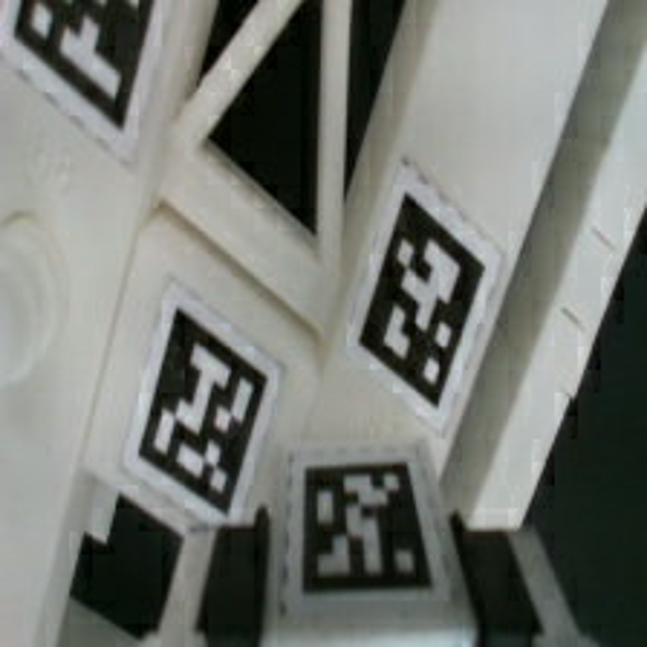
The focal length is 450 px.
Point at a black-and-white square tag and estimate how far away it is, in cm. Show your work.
Pixel: (206, 397)
Endpoints: (143, 390), (268, 424)
Span in the image = sqrt((268 - 143)**2 + (424 - 390)**2) = 130 px
Actual span ~ 2.6 cm
Depth = focal length * actual span / span in the image = 450 * 2.6 / 130 = 9.0 cm
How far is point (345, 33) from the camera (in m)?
0.095
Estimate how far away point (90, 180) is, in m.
0.086
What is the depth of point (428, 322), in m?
0.097
